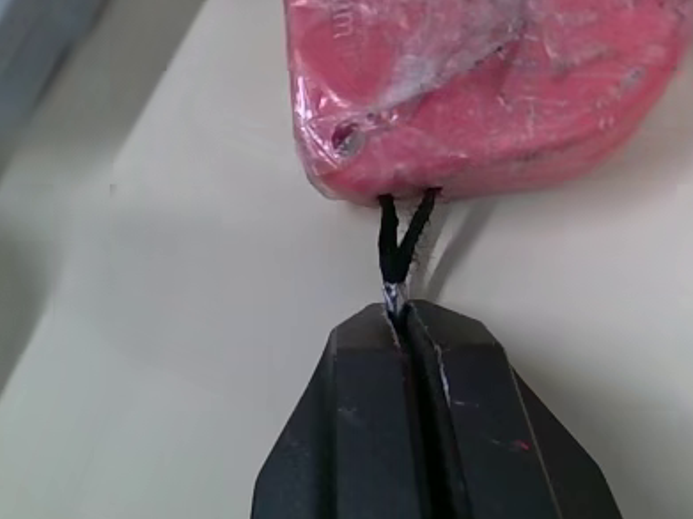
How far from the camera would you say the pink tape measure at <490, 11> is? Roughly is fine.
4 inches
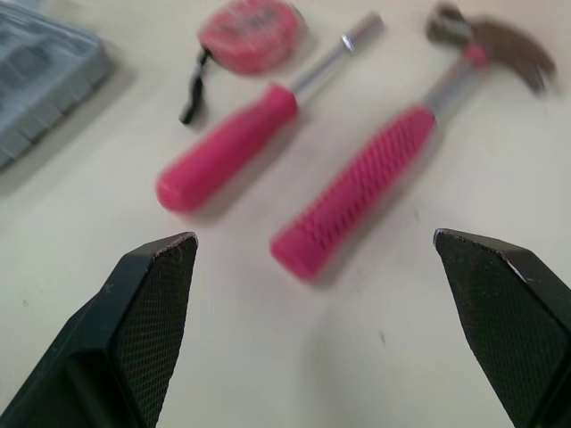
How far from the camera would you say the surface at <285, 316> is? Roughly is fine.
5 inches
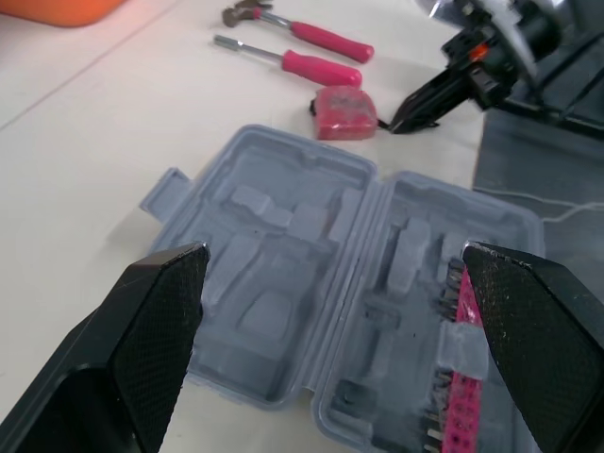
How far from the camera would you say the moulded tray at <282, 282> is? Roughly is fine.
10 inches
